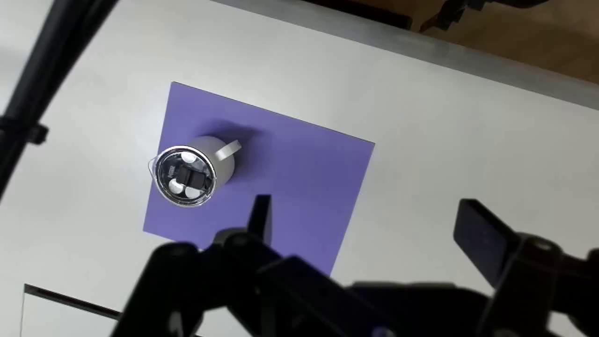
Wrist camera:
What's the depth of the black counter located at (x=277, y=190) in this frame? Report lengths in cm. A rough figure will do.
I'd need a view that shows the black counter, and this one doesn't.

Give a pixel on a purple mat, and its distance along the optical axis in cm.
(x=299, y=154), 54cm

